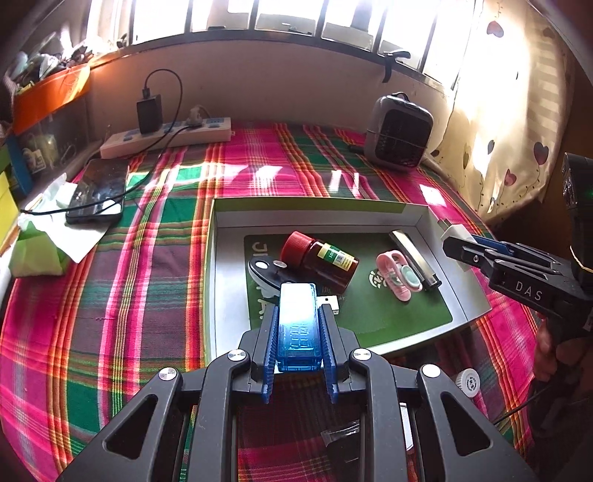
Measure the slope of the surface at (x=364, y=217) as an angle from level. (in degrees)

About 80 degrees

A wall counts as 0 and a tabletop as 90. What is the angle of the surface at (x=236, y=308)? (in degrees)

About 89 degrees

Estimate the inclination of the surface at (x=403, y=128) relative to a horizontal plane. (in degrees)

About 83 degrees

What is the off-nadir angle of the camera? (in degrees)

About 45 degrees

